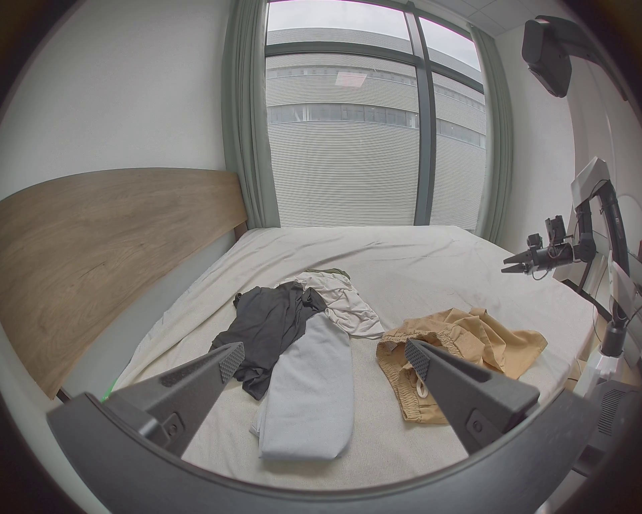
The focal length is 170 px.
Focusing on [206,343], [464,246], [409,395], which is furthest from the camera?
[464,246]

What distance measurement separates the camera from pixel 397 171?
1400 millimetres

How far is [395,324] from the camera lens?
440 millimetres

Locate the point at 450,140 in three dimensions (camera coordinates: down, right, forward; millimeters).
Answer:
(-1091, 1213, 1180)

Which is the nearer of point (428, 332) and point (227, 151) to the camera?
point (428, 332)

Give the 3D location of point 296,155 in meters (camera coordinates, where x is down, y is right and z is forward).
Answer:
(-0.844, -0.200, 1.313)

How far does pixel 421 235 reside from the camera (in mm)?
1164

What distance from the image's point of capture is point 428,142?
119.5cm

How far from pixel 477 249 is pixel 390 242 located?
0.620 metres

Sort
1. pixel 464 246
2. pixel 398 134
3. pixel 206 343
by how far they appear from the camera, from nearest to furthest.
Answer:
pixel 206 343 < pixel 464 246 < pixel 398 134

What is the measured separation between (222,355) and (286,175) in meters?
1.509

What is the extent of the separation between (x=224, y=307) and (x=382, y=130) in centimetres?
170.0

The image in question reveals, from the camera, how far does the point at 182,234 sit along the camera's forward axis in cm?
61.2

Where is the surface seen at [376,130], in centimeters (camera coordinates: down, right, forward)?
(-109.4, 47.7, 125.3)

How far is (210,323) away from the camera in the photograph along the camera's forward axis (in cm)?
43.2

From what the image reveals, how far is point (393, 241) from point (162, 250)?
1.170m

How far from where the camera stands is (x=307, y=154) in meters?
1.316

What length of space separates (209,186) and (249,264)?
51.6 centimetres

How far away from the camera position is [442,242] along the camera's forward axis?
101.3cm

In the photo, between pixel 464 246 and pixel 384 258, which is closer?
pixel 384 258

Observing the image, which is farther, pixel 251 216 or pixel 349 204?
pixel 349 204

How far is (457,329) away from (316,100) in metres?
1.719
